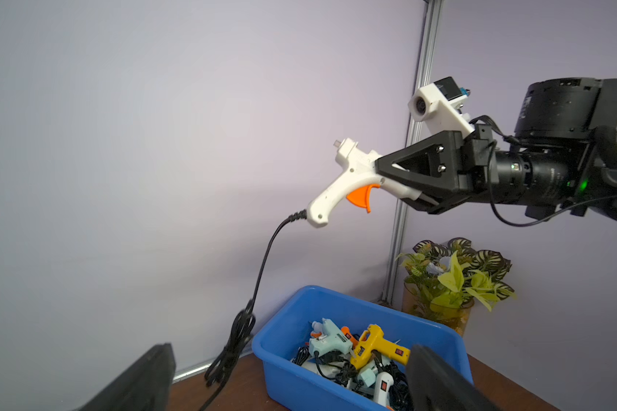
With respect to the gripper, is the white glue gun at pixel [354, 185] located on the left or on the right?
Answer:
Right
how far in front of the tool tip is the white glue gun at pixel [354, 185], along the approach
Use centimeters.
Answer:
19.7 cm
